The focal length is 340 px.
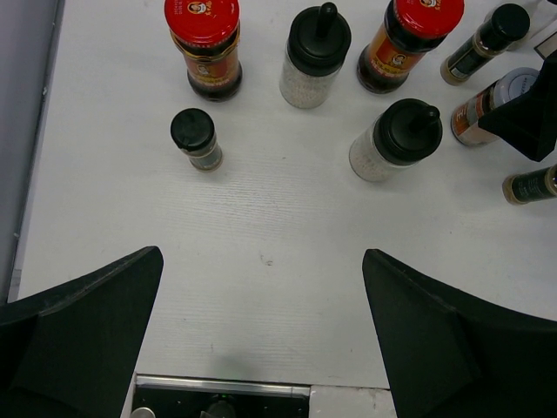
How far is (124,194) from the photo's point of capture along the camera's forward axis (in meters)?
0.403

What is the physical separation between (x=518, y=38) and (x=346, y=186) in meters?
0.231

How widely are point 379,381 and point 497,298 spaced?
18.1 centimetres

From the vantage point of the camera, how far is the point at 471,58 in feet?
1.297

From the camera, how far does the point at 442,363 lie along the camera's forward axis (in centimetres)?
8.0

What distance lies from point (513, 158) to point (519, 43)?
15.7 centimetres

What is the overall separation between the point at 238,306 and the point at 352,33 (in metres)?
0.376

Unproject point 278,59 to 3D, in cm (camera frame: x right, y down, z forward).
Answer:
(0.4, -19.8, 43.2)

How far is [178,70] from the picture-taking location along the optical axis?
0.423m

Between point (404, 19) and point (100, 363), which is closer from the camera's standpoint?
point (100, 363)

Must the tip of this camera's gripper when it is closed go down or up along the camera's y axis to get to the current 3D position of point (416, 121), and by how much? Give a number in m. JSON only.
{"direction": "up", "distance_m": 0.101}

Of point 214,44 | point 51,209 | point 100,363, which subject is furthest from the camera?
point 51,209

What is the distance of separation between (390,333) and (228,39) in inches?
11.09

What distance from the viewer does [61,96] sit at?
16.13 inches

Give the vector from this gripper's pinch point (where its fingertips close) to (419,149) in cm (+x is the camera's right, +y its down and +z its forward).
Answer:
(14.2, -7.8, 16.9)

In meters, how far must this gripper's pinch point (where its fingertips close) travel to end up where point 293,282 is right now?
0.265

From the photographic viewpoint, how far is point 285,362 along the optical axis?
0.395 m

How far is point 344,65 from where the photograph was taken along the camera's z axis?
0.438 meters

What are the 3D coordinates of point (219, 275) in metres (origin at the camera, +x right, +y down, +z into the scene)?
(-0.065, 0.072, 0.401)

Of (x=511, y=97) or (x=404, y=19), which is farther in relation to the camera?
(x=511, y=97)

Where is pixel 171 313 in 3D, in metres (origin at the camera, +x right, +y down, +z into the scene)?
(-0.119, 0.114, 0.393)

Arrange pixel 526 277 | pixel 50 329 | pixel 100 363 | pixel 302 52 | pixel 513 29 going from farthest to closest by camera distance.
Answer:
pixel 526 277, pixel 513 29, pixel 302 52, pixel 100 363, pixel 50 329

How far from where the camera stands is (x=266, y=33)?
1.427 ft

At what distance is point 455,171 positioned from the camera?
1.421 feet

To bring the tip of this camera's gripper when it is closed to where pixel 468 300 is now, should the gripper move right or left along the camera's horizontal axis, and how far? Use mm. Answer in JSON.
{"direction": "right", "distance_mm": 55}

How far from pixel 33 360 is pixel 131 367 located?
54 millimetres

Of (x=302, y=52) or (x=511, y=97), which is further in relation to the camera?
(x=511, y=97)
